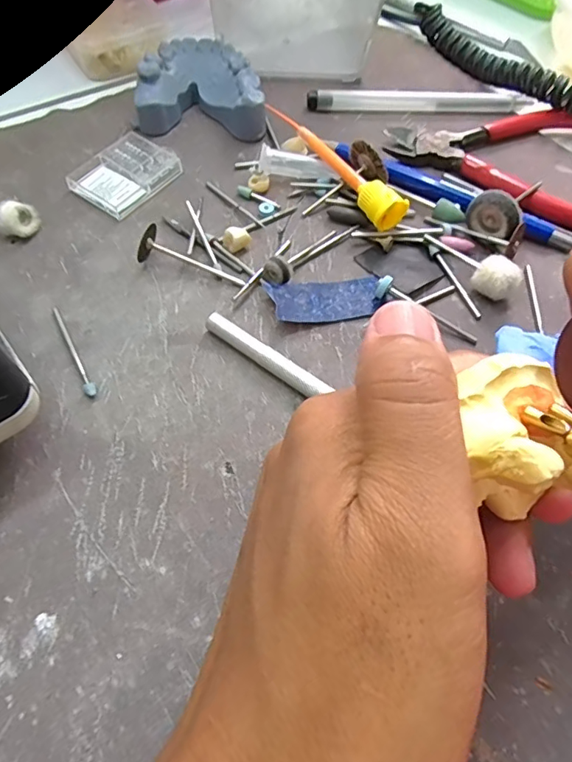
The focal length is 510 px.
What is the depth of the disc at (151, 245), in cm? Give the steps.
Edges: (147, 227), (240, 286)
Physical size ≈ 4.7 cm
Size in the image = √((240 - 147)² + (286 - 227)²) = 110 px
Distance from the camera = focal length × physical size / size in the image = 510 × 4.7 / 110 = 21.8 cm
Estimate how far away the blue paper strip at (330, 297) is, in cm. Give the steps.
Edges: (274, 307), (383, 301)
Physical size ≈ 4.6 cm
Size in the image = √((383 - 274)² + (307 - 301)²) = 109 px
Distance from the camera = focal length × physical size / size in the image = 510 × 4.6 / 109 = 21.5 cm
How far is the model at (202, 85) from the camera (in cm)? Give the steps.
Edges: (134, 94), (264, 95)
Physical size ≈ 6.8 cm
Size in the image = √((264 - 134)² + (95 - 94)²) = 130 px
Distance from the camera = focal length × physical size / size in the image = 510 × 6.8 / 130 = 26.7 cm
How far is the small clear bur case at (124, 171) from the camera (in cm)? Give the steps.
Edges: (88, 203), (163, 146)
Physical size ≈ 4.5 cm
Size in the image = √((163 - 88)² + (203 - 146)²) = 94 px
Distance from the camera = focal length × physical size / size in the image = 510 × 4.5 / 94 = 24.4 cm
